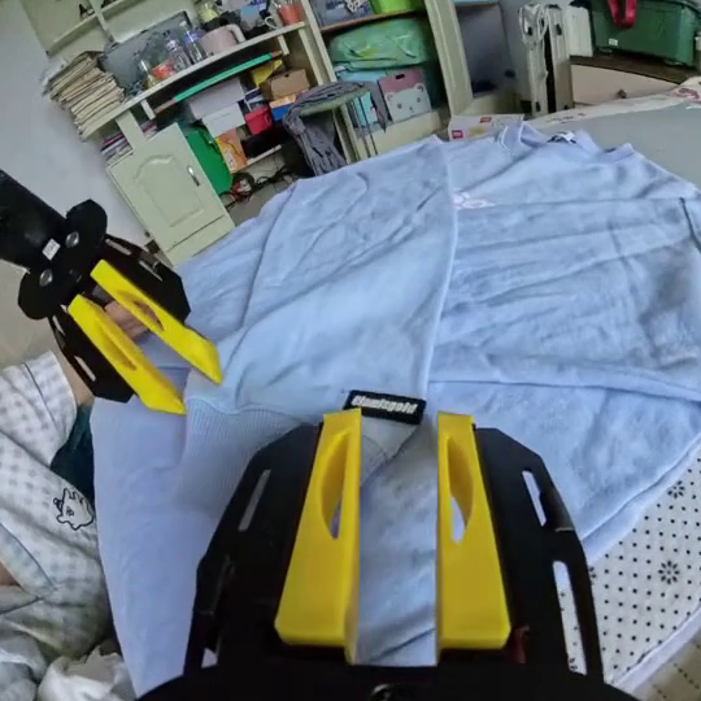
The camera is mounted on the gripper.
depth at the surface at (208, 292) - 436 millimetres.
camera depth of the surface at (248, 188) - 2785 millimetres.
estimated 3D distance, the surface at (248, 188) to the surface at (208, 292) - 2724 millimetres.
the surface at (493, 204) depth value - 394 millimetres.
